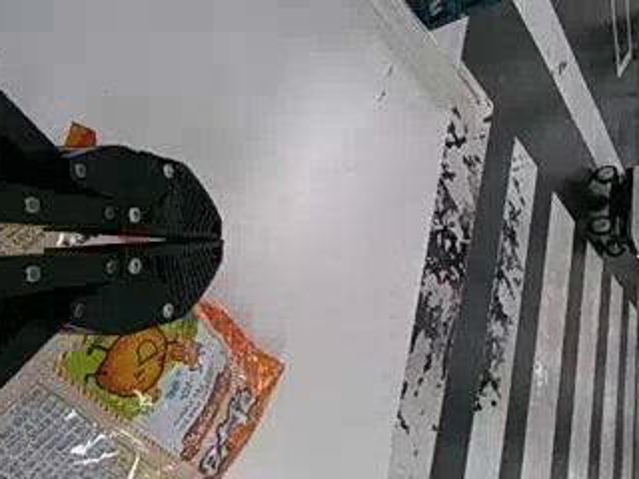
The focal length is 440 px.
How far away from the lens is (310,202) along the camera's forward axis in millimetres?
413

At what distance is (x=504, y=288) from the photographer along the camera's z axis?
2420 mm

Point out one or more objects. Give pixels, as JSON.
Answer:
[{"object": "bag", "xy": [236, 400]}]

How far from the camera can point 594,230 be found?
365.4 cm

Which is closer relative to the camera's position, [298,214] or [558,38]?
[298,214]

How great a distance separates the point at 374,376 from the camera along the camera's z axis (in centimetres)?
46.5

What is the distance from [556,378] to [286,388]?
3.23 metres

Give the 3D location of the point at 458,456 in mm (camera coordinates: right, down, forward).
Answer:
(662, 1034, 2012)

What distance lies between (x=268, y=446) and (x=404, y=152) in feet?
1.15

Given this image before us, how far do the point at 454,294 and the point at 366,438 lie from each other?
1683mm

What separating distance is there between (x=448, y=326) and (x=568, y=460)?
82.35 inches

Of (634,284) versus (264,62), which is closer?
(264,62)

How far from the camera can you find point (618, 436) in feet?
13.70

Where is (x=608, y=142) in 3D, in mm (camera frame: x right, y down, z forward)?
(3006, -1012, 4250)

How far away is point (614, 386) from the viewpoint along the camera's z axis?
4.12 m

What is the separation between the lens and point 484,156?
2.29 m

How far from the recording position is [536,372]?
2.72 meters

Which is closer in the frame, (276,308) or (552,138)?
(276,308)
